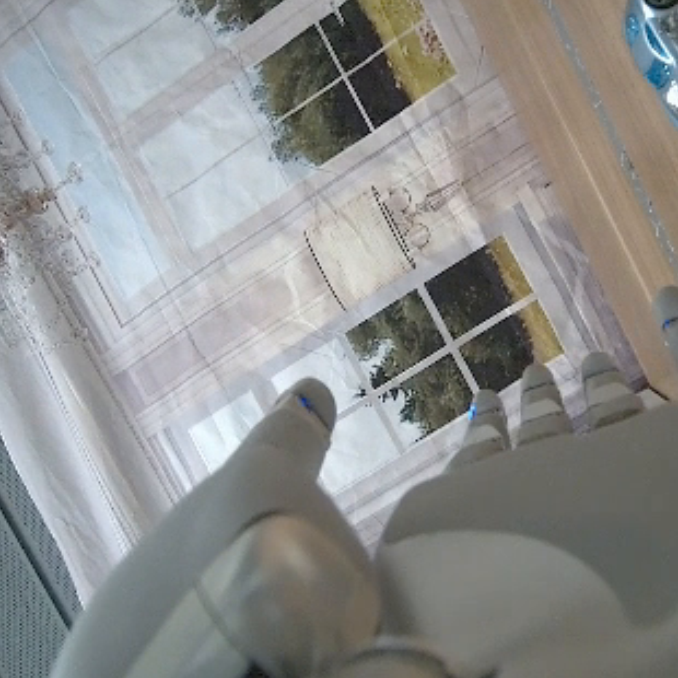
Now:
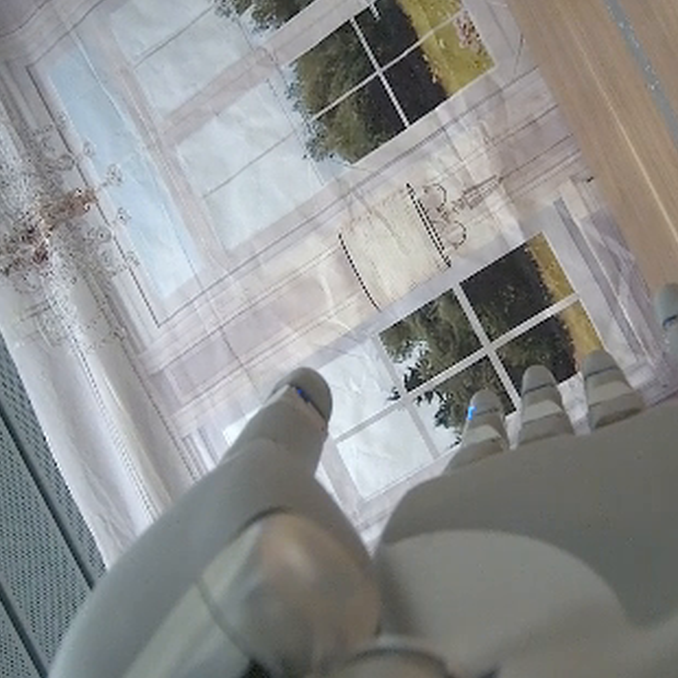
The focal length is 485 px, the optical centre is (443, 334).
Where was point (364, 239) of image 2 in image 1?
[330, 240]
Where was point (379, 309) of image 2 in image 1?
[345, 308]
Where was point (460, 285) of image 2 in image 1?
[424, 285]
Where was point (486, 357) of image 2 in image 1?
[449, 355]
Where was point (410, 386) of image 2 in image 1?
[375, 383]
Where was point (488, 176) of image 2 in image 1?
[450, 180]
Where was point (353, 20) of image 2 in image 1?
[318, 25]
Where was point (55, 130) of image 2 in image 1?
[11, 126]
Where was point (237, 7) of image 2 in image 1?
[200, 7]
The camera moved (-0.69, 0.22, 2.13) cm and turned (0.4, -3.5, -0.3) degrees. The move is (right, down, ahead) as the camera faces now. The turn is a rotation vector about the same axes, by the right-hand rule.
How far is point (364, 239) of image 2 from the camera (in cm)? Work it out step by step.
Same point in image 1: (330, 240)
Lens distortion: small, but non-square pixels can throw off triangulation
Estimated depth ~ 59.1 cm
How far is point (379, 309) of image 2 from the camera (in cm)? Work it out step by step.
Same point in image 1: (345, 308)
Lens distortion: small
Corrected for the turn = (345, 308) rotated by (-0.4, 3.5, 0.3) degrees = (376, 311)
Parallax in x = 376 - 379 = -3 px, too small to triangulate
Estimated depth ~ 59.1 cm
